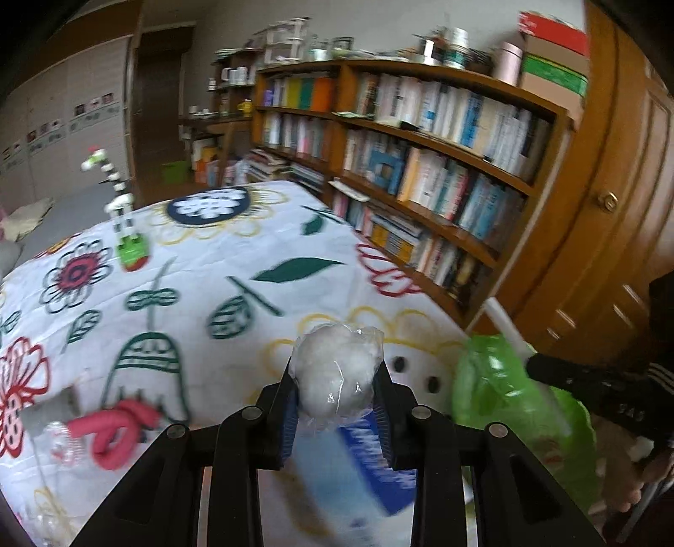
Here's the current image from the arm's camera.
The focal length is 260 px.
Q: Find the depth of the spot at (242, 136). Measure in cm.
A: Looks like 146.9 cm.
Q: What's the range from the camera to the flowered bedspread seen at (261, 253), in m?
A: The camera is 0.319 m from the flowered bedspread seen at (261, 253).
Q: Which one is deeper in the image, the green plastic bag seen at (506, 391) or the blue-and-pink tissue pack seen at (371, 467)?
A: The green plastic bag lies farther out.
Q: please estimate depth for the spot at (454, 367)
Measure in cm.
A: About 24.5 cm from the camera.
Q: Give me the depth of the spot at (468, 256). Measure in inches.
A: The depth is 31.8 in.
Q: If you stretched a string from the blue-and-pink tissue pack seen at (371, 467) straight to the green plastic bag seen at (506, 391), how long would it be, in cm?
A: Straight line: 13.8 cm.
